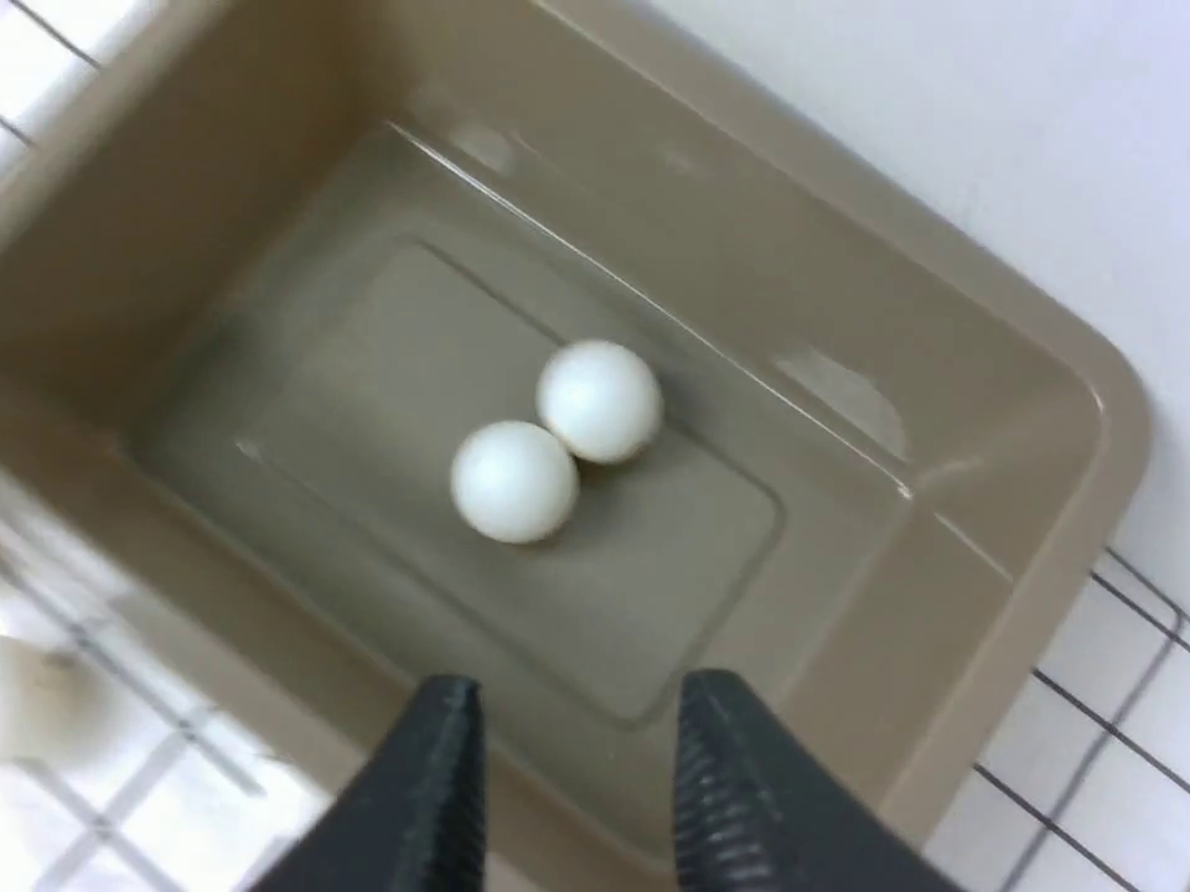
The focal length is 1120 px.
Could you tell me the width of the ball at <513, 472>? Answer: 1.6 inches
